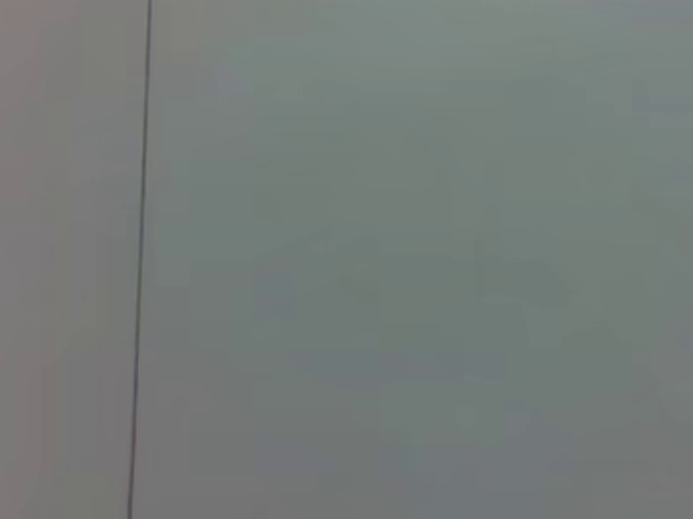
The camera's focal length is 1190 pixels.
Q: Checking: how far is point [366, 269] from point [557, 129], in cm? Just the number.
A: 14.0
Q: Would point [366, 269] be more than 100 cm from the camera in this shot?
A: No.
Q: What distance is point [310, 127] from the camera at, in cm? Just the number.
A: 70.5
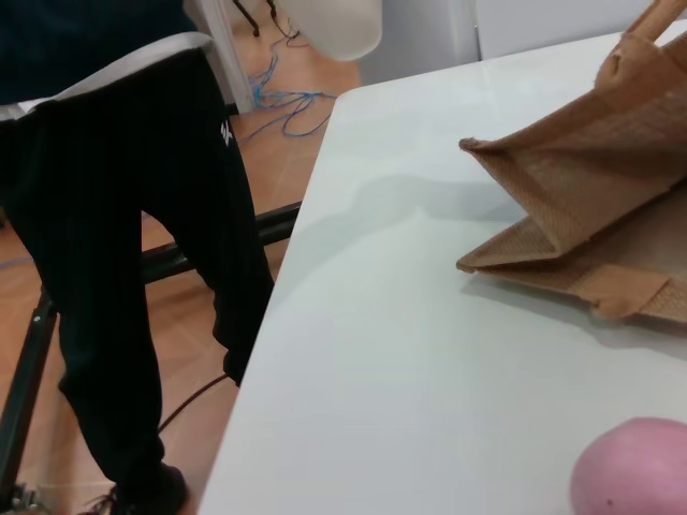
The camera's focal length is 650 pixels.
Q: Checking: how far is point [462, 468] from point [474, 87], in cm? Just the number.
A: 53.1
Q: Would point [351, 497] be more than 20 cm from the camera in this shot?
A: Yes.
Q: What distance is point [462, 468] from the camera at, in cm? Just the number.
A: 31.5
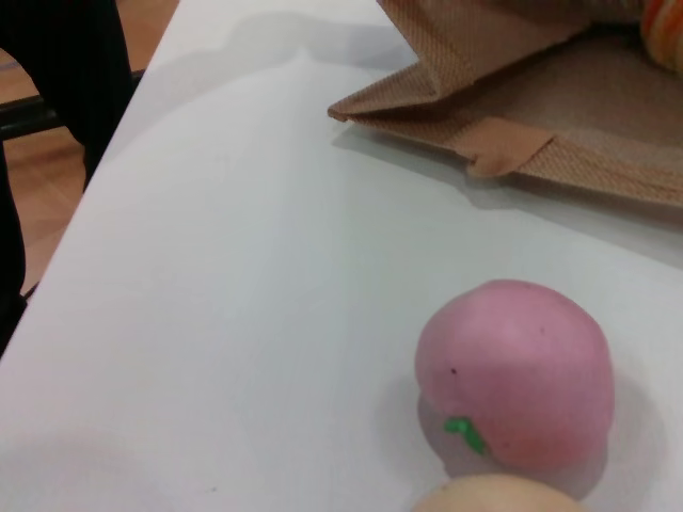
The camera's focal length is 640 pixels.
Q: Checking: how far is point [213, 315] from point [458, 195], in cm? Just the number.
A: 13.5
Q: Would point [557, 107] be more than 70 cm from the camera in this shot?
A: No.
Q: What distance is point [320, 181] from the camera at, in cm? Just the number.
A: 35.0
